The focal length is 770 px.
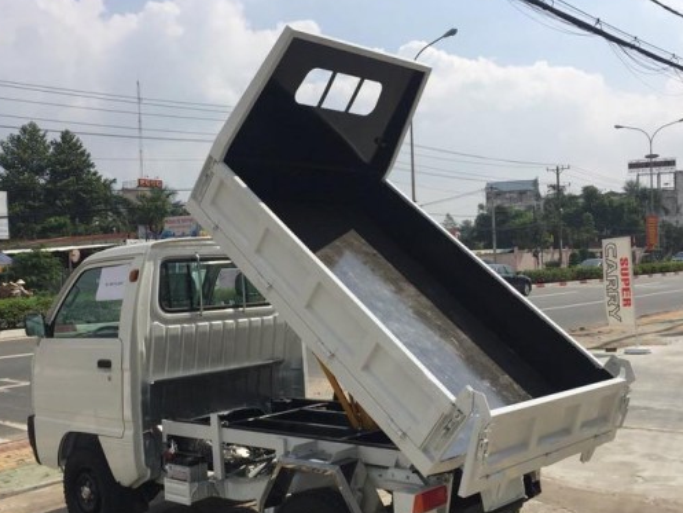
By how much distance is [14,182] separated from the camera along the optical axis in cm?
7661

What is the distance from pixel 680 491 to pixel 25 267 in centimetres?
3346

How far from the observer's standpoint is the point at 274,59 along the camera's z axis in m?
4.30

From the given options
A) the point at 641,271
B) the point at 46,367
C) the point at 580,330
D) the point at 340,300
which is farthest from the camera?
the point at 641,271

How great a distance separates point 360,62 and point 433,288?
5.21ft

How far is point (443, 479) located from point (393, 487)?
10.4 inches

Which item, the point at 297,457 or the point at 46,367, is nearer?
the point at 297,457

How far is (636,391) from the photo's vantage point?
1077 centimetres

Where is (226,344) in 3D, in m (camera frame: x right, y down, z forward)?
(-0.87, 0.66, 5.72)

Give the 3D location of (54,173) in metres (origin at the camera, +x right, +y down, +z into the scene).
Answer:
(-29.49, -8.46, 78.37)

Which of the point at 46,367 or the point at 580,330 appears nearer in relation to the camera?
the point at 46,367

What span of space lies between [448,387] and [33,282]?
33.3 meters

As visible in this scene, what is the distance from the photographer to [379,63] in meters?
5.12

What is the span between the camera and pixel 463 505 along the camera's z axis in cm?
419

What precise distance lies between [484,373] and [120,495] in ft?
8.87

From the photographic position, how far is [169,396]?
537 centimetres

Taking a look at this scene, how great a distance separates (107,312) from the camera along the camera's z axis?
5421 mm

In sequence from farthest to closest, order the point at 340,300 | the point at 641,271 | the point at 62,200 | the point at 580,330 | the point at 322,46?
the point at 62,200, the point at 641,271, the point at 580,330, the point at 322,46, the point at 340,300

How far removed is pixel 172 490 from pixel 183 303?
1.31m

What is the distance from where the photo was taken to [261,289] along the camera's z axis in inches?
166

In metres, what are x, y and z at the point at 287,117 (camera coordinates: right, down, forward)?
(-0.35, -0.89, 5.00)

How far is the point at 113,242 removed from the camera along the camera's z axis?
42288mm

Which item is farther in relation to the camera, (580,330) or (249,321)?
(580,330)
